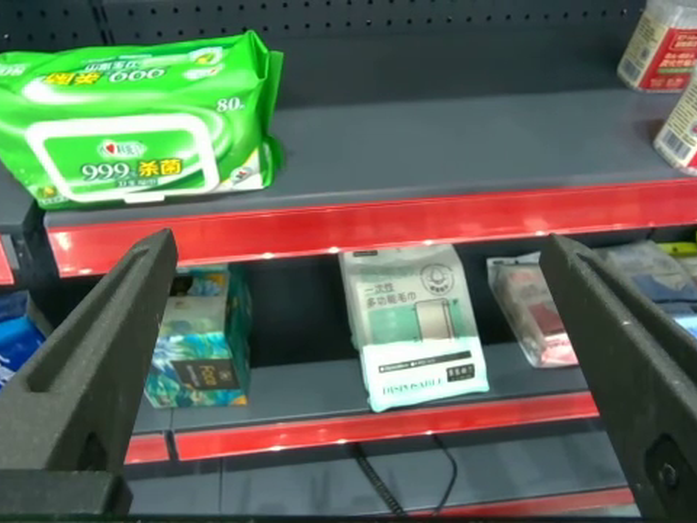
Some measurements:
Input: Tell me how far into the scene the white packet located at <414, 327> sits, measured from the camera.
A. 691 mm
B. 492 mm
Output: A.
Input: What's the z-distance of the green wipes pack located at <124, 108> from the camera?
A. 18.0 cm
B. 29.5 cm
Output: B.
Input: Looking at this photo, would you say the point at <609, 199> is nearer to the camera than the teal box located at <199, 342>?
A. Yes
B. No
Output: A.
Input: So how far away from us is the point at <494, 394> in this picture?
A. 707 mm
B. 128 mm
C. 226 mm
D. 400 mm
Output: A.
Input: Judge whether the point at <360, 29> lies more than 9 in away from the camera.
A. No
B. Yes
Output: B.
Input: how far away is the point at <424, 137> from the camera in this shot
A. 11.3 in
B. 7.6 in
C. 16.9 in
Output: C.
